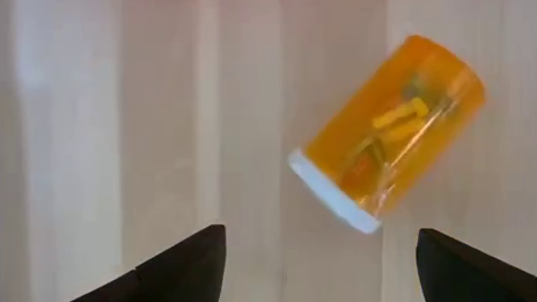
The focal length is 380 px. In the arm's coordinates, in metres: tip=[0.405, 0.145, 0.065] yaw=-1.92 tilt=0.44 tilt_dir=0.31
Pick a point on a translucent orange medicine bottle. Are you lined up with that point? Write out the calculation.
Translucent orange medicine bottle: at (360, 164)
Spot straight below the gripper: (352, 220)
Gap right in the picture ≈ 0.008 m
Gap up in the picture ≈ 0.024 m
Picture right, in the arm's axes = (cos(yaw), sin(yaw)) = (cos(-1.92), sin(-1.92)) = (-0.342, -0.940)
Picture up, in the arm's axes = (-sin(yaw), cos(yaw)) = (0.940, -0.342)
Move = gap right * picture right + gap up * picture up = 0.008 * (-0.342, -0.940) + 0.024 * (0.940, -0.342) = (0.020, -0.016) m
Target = tip + move = (0.405, 0.145) + (0.020, -0.016) = (0.425, 0.129) m
Length of the move = sqrt(0.020^2 + (-0.016)^2) = 0.026 m
Lined up (within 0.02 m)? 0.026 >= 0.02, so no
